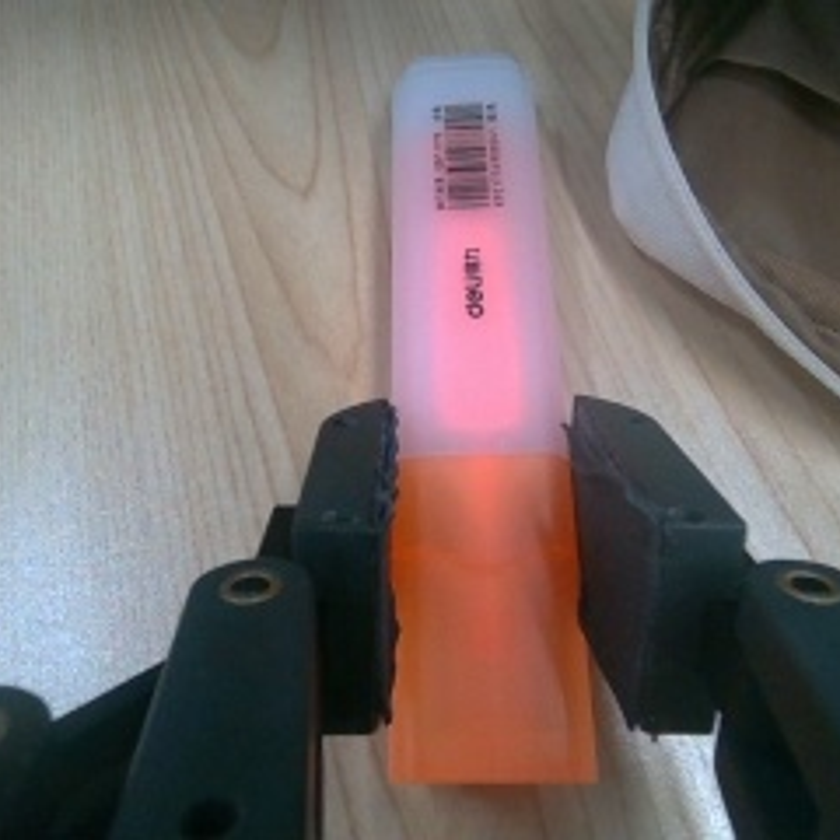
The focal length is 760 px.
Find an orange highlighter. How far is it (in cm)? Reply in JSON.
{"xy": [491, 705], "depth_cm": 7.5}
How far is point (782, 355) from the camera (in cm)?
12.2
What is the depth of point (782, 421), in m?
0.12
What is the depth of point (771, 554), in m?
0.11
